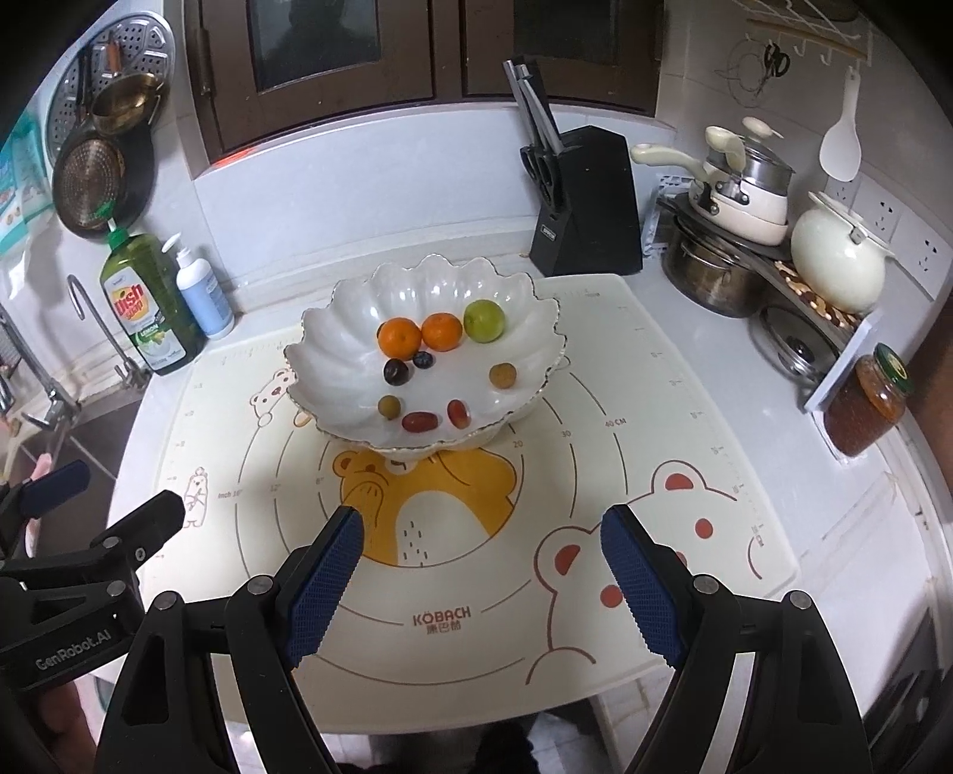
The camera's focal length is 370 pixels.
Estimate the distance from the camera to the scalloped white bowl. (Unit: cm) Format: JSON Answer: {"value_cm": 39.1}
Before I do anything, I need to know how wide the green fruit @ <484, 321> is. (Unit: cm) Format: JSON Answer: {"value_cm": 4.6}
If I'm looking through this camera, how far away is the green fruit @ <484, 321>? (Unit: cm) Format: JSON Answer: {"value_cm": 39.2}
